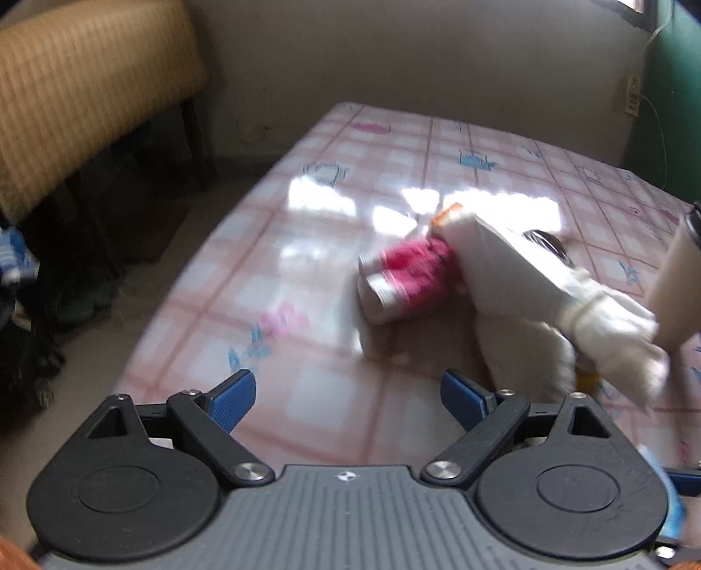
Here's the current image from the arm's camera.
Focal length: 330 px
(1) From where this photo was taken, how far away is the spot at (442, 285)?
Options: 20.7 centimetres | 12.2 centimetres
Solution: 20.7 centimetres
(2) Is the spot at (382, 377) nearer to the camera than the spot at (423, 22), or the other way round?
Options: the spot at (423, 22) | the spot at (382, 377)
Solution: the spot at (382, 377)
(3) Pick the farther one: the spot at (378, 365) or the spot at (444, 521).
Options: the spot at (378, 365) | the spot at (444, 521)
Solution: the spot at (378, 365)
(4) Could you estimate how far the spot at (338, 347) is from the camera?
Options: 54.8 centimetres | 20.4 centimetres | 33.4 centimetres | 89.9 centimetres
Solution: 20.4 centimetres
(5) what depth is the spot at (416, 268) at
Options: 13.3 centimetres | 8.5 centimetres | 20.8 centimetres | 5.5 centimetres
Solution: 20.8 centimetres
